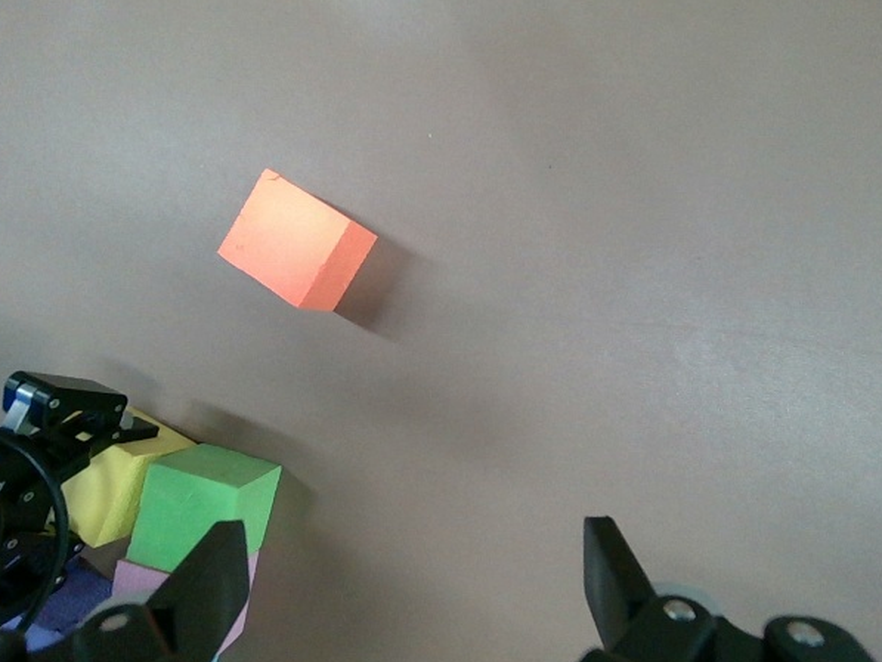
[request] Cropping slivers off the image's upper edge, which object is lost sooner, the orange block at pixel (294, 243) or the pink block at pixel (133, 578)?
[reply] the orange block
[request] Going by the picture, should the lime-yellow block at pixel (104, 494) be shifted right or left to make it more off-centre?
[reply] left
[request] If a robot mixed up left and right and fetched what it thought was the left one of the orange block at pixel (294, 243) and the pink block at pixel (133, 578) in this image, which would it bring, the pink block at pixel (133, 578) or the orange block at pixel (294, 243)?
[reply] the orange block
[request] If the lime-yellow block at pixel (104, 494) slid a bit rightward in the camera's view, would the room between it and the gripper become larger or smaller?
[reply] smaller
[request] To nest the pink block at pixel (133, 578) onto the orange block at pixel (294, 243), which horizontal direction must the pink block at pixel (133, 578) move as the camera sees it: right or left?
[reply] right
